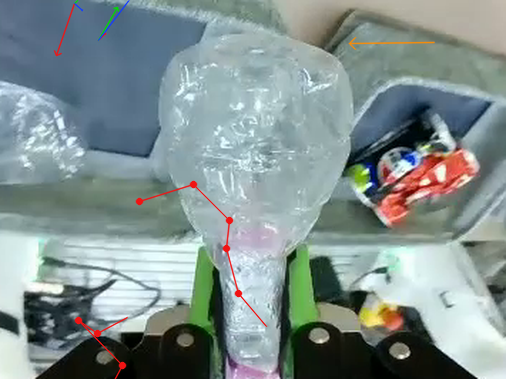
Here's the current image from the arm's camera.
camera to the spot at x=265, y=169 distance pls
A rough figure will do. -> ~117 mm.
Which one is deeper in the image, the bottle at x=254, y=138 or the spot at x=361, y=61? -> The spot at x=361, y=61.
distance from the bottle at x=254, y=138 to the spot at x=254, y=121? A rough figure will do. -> ~4 mm.
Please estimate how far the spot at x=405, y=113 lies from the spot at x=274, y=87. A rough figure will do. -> ~433 mm.
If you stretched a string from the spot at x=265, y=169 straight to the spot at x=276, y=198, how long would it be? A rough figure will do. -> ~7 mm.
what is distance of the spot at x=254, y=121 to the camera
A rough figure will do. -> ~116 mm.
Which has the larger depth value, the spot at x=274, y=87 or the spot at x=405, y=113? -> The spot at x=405, y=113.
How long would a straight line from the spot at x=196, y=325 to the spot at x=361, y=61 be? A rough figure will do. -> ~314 mm.
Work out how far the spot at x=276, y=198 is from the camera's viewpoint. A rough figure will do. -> ~119 mm.
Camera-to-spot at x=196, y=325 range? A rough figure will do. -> ~113 mm.
